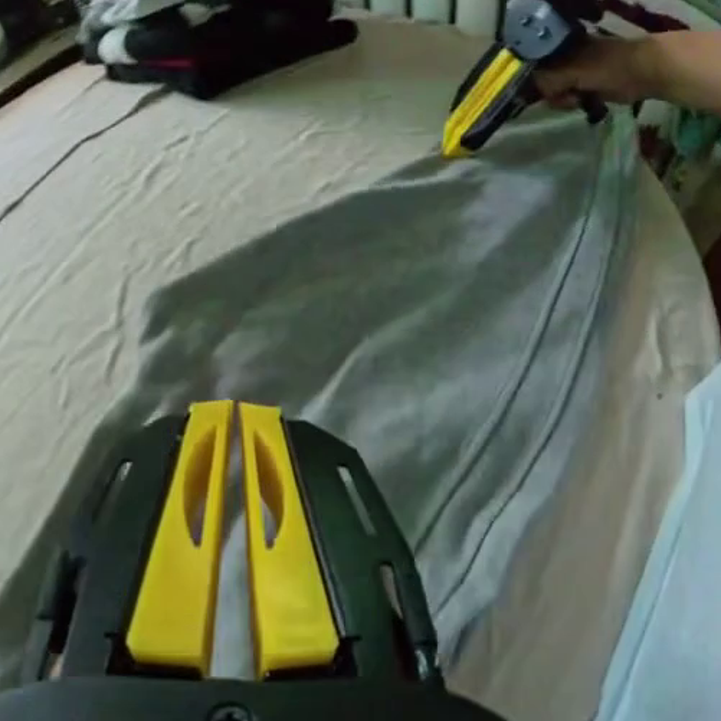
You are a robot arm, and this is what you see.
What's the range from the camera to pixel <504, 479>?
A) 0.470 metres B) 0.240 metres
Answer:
B
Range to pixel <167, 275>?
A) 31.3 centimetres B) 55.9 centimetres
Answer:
A
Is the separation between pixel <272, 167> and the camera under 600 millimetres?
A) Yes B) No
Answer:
A
